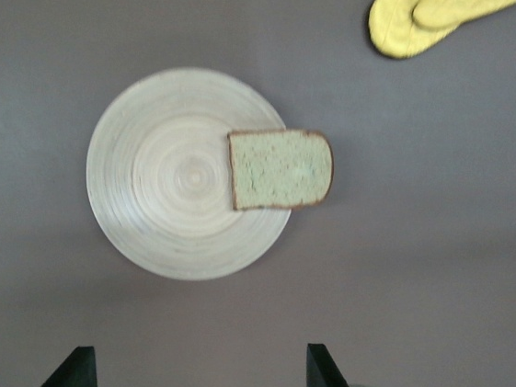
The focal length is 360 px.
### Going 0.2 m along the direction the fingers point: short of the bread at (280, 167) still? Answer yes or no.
Yes

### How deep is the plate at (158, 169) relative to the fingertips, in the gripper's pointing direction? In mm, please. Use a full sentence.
In the pointing direction, the distance still to close between the jaws and the plate at (158, 169) is 381 mm.

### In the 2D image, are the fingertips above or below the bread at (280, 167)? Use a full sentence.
In the 2D image, the fingertips are below the bread at (280, 167).

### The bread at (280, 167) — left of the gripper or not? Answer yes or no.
No

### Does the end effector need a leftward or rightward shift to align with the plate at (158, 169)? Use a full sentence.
In this image, the plate at (158, 169) sits on the gripper's left.

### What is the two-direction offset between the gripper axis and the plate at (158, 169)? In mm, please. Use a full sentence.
The gripper should go 91 mm to the left and 101 mm up.

